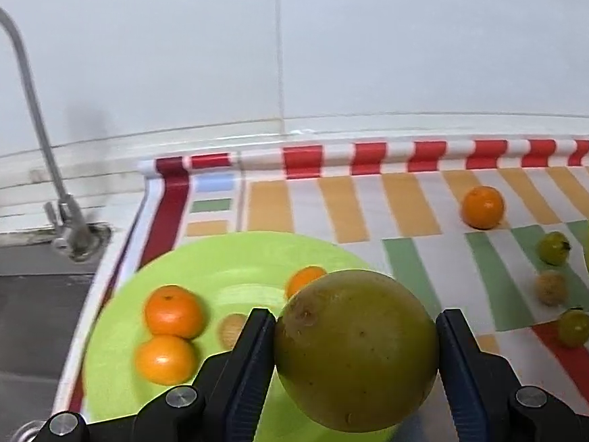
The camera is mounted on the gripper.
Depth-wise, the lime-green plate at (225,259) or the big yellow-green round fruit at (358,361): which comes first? the big yellow-green round fruit
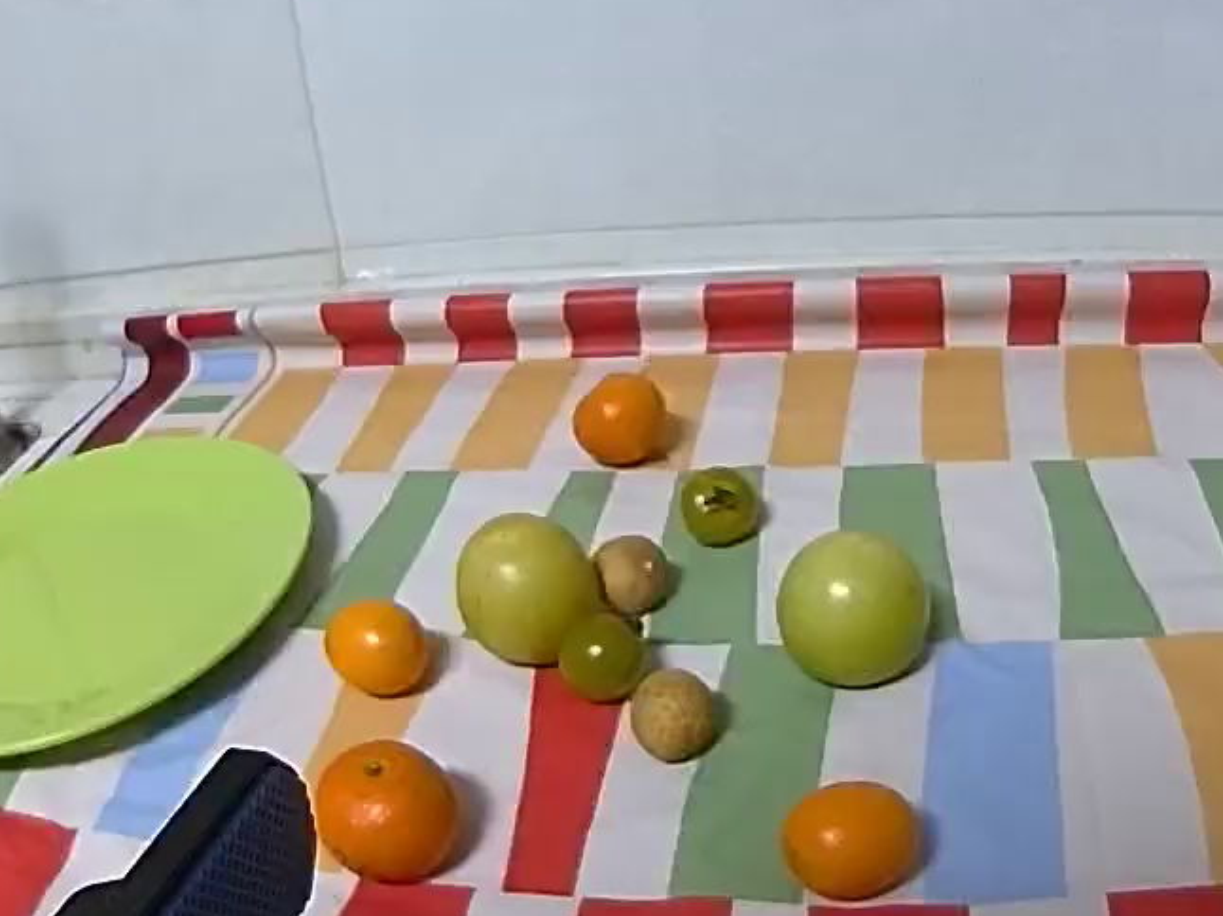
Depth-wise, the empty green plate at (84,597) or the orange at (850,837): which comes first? the orange
